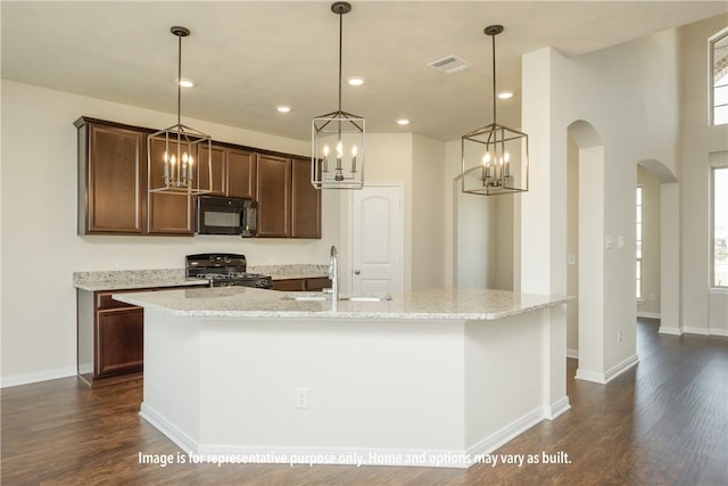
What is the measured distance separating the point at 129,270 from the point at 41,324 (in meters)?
0.90

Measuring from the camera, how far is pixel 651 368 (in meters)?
4.65

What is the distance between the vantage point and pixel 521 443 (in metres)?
2.88

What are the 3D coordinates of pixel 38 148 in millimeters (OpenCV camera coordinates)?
(-2990, -866, 4266)

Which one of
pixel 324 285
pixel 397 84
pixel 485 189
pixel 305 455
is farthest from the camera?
pixel 324 285

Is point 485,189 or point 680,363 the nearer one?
point 485,189

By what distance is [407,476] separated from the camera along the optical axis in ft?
8.11

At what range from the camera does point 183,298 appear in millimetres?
2955

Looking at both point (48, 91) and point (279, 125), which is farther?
point (279, 125)

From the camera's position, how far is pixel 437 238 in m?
6.61

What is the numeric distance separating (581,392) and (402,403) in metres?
2.07

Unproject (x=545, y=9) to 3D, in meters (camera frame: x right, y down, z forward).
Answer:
(1.13, -1.45, 2.89)

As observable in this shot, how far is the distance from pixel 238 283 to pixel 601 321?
364cm

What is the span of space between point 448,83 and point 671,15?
5.76 ft

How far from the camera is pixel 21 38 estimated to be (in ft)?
10.8

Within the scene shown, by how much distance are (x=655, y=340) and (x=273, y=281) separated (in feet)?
16.2

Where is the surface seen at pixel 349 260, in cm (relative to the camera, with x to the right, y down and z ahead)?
(-19, 23, 624)

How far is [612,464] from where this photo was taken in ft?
8.55

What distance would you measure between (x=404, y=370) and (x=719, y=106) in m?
6.60

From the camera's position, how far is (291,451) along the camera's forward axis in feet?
8.69

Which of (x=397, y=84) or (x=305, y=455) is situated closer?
(x=305, y=455)

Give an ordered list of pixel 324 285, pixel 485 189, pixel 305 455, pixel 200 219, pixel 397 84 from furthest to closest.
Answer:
1. pixel 324 285
2. pixel 200 219
3. pixel 397 84
4. pixel 485 189
5. pixel 305 455

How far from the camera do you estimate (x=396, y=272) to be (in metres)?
6.14
